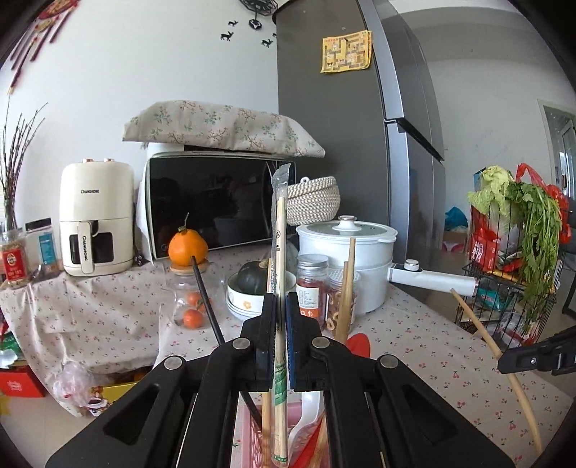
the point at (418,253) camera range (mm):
745
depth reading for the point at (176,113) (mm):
419
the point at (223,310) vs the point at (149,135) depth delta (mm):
117
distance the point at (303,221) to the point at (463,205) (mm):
2674
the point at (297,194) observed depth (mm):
519
